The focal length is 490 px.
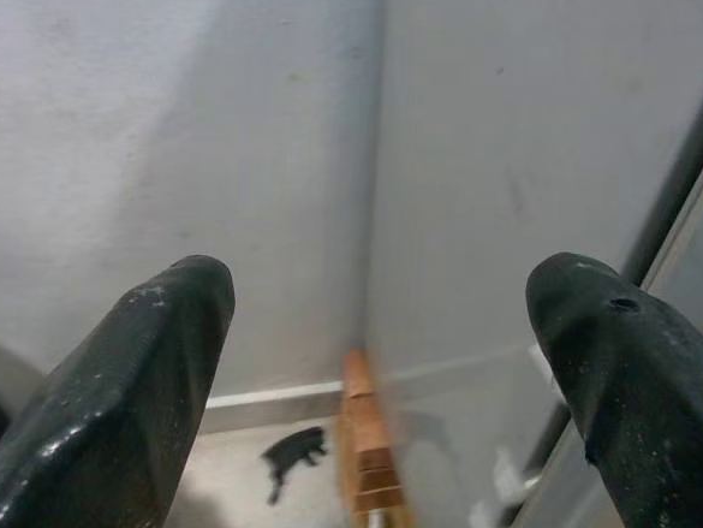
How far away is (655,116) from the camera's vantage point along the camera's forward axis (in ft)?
0.594

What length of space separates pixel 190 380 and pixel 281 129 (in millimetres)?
542

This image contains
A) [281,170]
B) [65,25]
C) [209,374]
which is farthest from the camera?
[281,170]

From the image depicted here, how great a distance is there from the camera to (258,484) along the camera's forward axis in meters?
0.863

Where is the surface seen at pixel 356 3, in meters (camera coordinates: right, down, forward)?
(0.005, -0.277, 0.514)

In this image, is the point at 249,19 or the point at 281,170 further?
the point at 281,170

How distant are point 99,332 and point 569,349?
7.6cm

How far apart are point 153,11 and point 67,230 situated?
11.64 inches

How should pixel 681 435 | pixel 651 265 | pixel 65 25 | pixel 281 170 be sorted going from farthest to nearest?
pixel 281 170
pixel 65 25
pixel 651 265
pixel 681 435

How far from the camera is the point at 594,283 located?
85 mm

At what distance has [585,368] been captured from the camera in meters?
0.081

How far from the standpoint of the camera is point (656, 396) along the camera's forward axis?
0.065 meters

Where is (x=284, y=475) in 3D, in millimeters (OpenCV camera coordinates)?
(-121, 379, 876)

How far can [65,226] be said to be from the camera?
24.03 inches

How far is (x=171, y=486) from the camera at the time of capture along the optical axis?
0.072 meters

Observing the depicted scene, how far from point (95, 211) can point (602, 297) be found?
0.641m

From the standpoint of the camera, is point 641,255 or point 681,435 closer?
point 681,435

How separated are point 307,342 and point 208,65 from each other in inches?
18.88

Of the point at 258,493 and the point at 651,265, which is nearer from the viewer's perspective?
the point at 651,265

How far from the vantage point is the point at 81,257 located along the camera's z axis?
64.4cm

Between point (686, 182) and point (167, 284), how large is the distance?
0.186 metres

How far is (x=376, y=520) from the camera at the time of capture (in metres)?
0.728

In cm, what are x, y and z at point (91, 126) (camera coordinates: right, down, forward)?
(-29.0, -15.3, 54.1)
